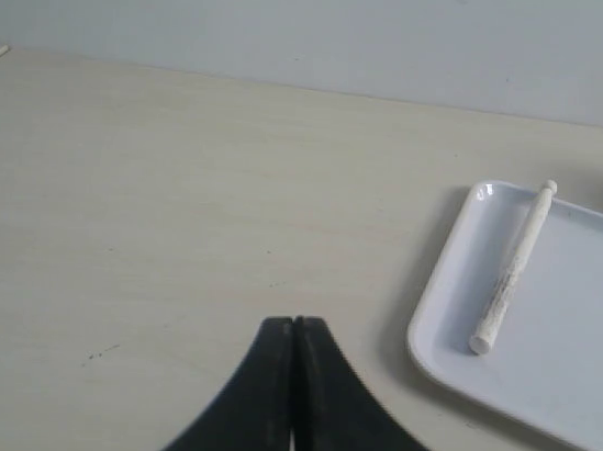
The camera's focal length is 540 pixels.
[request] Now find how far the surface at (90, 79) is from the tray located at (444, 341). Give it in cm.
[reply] About 48.8 centimetres, straight-line.
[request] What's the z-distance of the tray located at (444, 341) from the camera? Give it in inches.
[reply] 14.3 inches, roughly.
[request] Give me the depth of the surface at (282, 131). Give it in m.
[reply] About 0.576 metres from the camera.
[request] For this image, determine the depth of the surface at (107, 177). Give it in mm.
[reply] Roughly 467 millimetres.
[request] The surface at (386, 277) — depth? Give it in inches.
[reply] Looks like 16.1 inches.
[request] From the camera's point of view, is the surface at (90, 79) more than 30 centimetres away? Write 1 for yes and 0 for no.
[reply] 1
